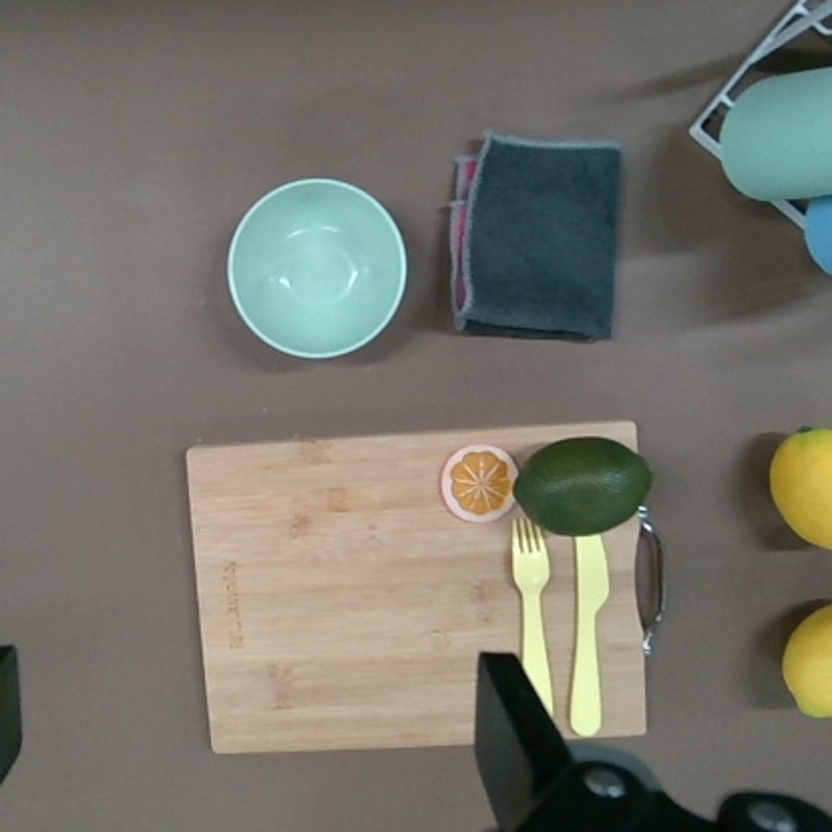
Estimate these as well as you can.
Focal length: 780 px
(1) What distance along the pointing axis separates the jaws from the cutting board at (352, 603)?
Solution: Approx. 40.1 centimeters.
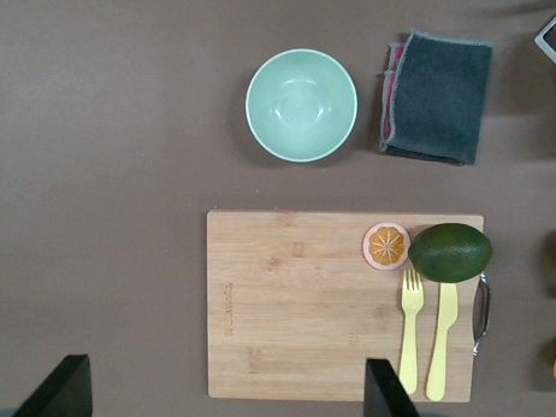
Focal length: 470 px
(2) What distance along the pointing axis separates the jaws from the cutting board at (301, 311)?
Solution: Approx. 39.3 centimeters.
